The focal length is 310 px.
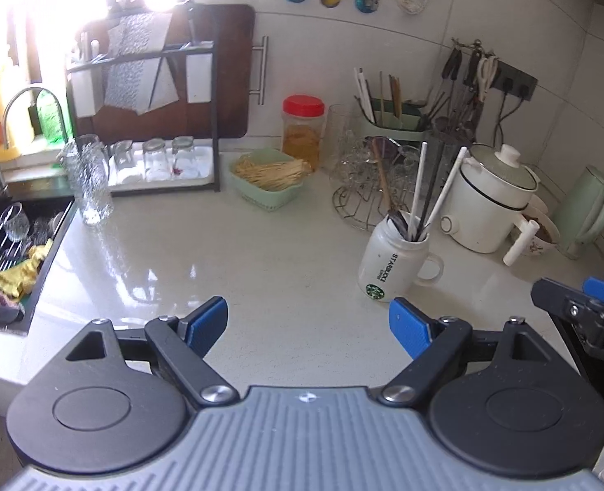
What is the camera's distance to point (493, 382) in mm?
57

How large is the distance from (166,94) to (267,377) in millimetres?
505

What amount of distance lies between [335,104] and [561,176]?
3.022 feet

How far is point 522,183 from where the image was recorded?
47.1 centimetres

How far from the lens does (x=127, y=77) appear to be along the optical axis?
42.5 cm

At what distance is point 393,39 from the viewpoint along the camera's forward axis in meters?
0.59

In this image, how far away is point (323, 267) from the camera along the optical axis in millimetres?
518

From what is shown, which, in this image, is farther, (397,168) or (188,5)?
(397,168)

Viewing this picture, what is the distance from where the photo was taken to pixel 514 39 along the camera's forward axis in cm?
58.4

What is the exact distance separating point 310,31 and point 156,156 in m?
0.44

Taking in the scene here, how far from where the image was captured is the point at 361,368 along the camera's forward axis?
0.39 metres

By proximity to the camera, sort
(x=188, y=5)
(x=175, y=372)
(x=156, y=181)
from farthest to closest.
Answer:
(x=156, y=181) > (x=188, y=5) > (x=175, y=372)

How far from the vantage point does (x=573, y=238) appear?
1.963 ft

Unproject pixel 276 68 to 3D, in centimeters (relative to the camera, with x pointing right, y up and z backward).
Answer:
(-6.0, 39.9, -61.5)

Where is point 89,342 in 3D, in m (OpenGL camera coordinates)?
(-0.068, -0.032, -0.078)

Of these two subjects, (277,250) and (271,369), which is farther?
(277,250)

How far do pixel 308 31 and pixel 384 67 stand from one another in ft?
0.69

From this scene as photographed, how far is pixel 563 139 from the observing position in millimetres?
797

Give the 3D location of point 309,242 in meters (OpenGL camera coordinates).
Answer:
(0.014, 0.005, -0.556)

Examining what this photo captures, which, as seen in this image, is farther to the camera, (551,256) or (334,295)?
(551,256)

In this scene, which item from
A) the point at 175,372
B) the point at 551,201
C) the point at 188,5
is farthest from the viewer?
the point at 551,201

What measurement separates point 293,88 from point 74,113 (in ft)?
1.61

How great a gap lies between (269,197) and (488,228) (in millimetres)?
438
